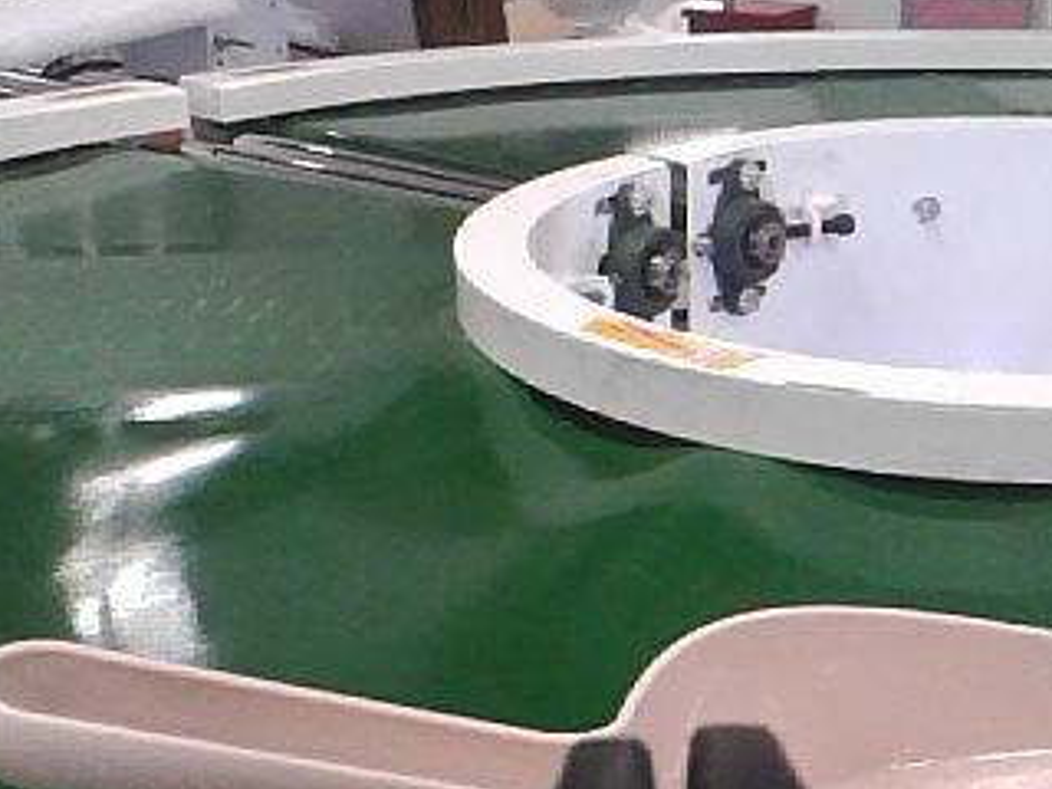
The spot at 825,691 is 4 cm above the table.
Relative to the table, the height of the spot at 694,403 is 2 cm.
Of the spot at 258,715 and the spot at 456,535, the spot at 456,535 is lower.
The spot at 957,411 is 3 cm above the table.
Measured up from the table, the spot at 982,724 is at 2 cm.
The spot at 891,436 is 2 cm above the table.
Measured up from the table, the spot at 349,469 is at 0 cm.
